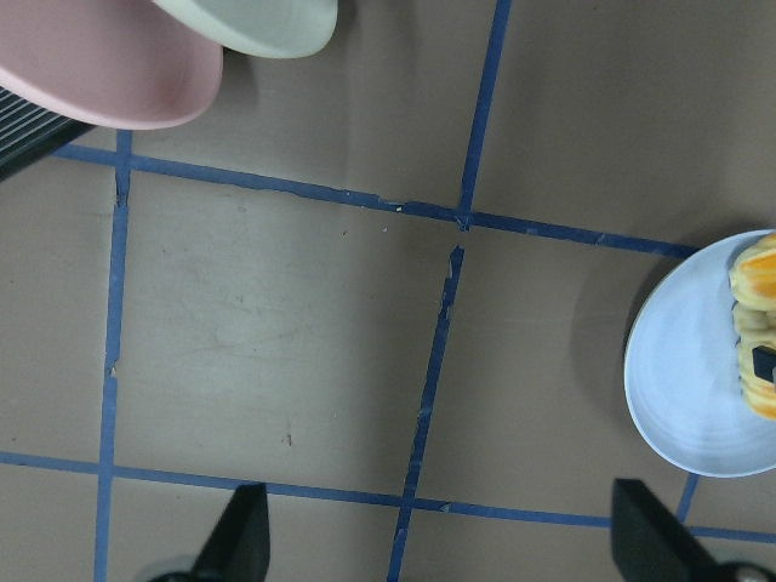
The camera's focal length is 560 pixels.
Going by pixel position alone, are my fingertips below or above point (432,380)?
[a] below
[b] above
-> [a]
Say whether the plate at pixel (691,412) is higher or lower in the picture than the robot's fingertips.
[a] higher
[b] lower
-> [a]
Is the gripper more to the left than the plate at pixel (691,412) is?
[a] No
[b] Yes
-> [b]
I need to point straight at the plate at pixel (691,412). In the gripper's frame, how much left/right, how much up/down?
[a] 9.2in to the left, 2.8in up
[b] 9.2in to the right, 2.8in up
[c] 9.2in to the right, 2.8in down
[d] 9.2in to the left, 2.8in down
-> [c]
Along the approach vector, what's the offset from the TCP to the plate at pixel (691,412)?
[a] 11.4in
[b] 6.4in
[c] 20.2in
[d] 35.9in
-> [a]
